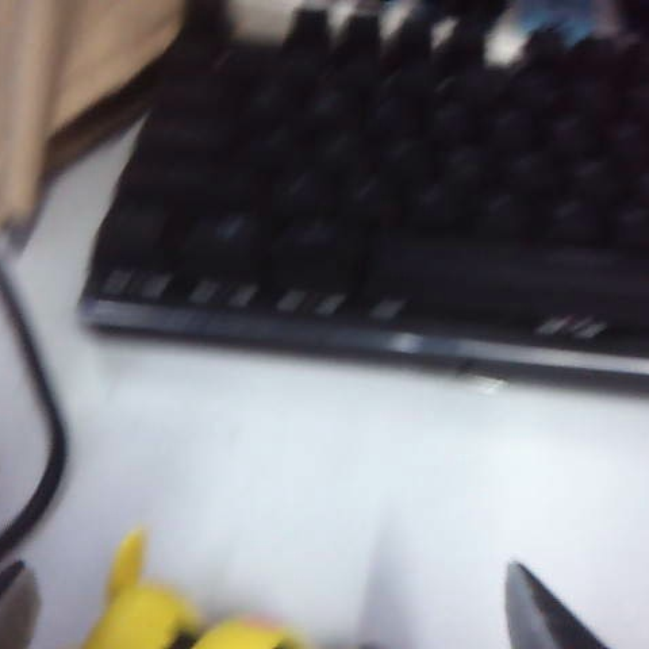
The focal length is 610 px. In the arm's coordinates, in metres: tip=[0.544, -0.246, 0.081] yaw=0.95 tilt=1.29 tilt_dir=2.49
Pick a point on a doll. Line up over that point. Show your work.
Doll: at (173, 615)
Where the gripper would land: below the image
Offset right in the image ~ -0.019 m
Offset up in the image ~ 0.007 m
Image right, in the arm's axes = (cos(yaw), sin(yaw)) = (cos(0.95), sin(0.95)) = (0.582, 0.813)
Image up, in the arm's axes = (-sin(yaw), cos(yaw)) = (-0.813, 0.582)
Move = offset right * image right + offset up * image up = -0.019 * (0.582, 0.813) + 0.007 * (-0.813, 0.582) = (-0.017, -0.011) m
Goal = tip + move = (0.544, -0.246) + (-0.017, -0.011) = (0.527, -0.257) m
Distance to move = sqrt((-0.017)**2 + (-0.011)**2) = 0.02025 m
Lined up before moving (within 0.02 m)? 0.02025 >= 0.02, so no
